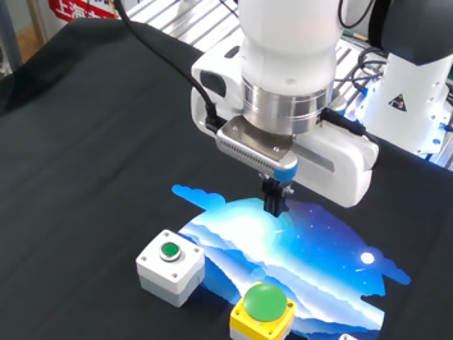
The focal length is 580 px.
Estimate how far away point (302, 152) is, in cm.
56.0
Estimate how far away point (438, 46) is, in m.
0.481
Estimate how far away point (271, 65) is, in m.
0.470
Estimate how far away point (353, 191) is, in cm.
55.5
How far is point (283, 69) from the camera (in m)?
0.470
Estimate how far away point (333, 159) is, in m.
0.538
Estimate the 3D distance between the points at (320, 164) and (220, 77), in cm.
12.3
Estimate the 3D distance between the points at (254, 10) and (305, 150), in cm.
15.1
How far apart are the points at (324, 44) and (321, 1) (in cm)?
3.8
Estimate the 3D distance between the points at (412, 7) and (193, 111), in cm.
25.1
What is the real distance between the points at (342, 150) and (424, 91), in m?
0.539
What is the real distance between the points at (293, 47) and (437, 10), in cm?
11.8
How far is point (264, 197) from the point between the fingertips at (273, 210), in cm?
2.9
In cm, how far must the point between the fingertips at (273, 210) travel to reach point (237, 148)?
10.3
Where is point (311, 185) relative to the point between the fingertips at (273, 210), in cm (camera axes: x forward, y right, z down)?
-10.0, 4.5, -2.1
